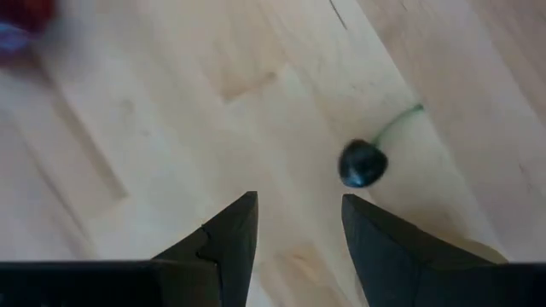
<question>Camera-to-dark berry at (363,164) range? Round it.</question>
<answer>13 cm</answer>
<question>Camera-to-point (264,31) range? Round it.</question>
<answer>15 cm</answer>
<question>Camera-to-point (76,45) range? Round it.</question>
<answer>17 cm</answer>
